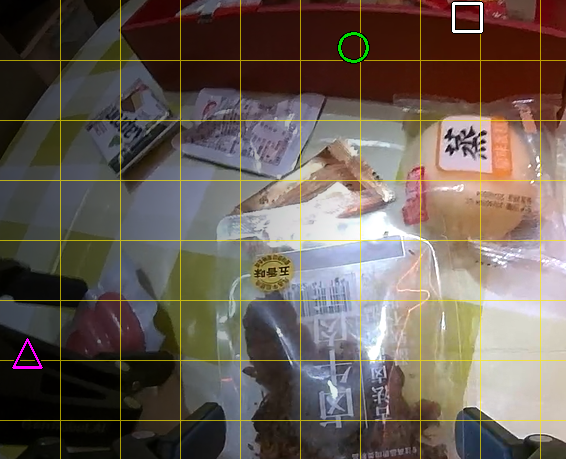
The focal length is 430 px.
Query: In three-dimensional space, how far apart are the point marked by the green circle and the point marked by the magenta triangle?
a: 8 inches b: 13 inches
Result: a: 8 inches
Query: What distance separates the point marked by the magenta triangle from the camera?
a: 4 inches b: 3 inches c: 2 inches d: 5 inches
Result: d: 5 inches
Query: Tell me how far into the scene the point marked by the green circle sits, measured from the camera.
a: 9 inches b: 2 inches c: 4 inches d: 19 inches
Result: a: 9 inches
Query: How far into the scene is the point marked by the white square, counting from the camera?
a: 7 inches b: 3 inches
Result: a: 7 inches
